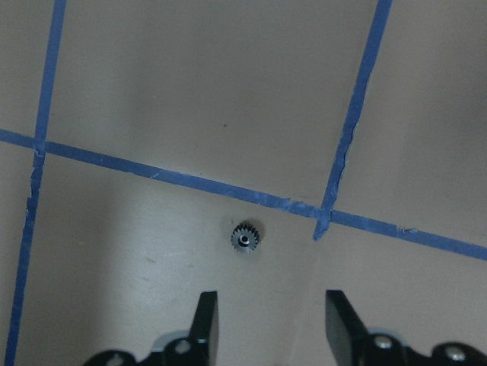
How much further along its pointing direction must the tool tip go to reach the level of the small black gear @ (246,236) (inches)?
5 inches

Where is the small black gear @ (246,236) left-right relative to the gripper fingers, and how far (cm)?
1 centimeter to the left

